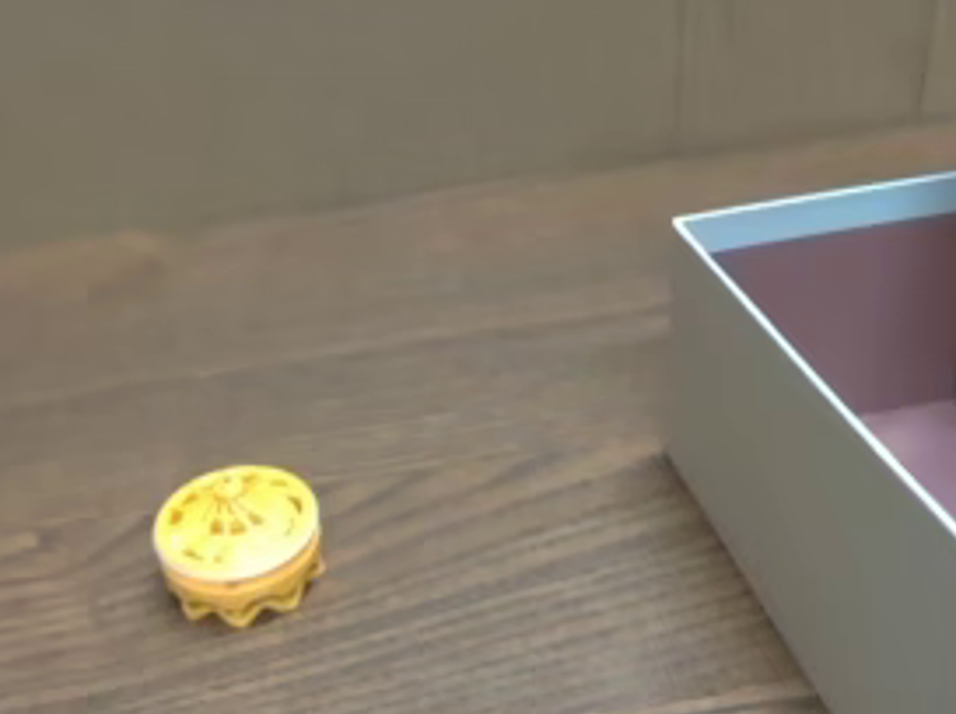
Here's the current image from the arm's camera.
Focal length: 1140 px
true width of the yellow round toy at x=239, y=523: 1.9 inches
